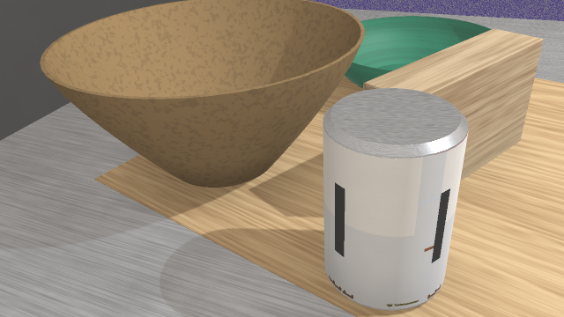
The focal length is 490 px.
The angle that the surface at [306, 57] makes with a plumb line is 32°.
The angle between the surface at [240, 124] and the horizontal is 60°.
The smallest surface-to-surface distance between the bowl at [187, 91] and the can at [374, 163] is 3.0 centimetres.
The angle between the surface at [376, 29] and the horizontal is 66°.
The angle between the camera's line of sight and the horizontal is 31°.
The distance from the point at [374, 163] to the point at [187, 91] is 28.8 centimetres.
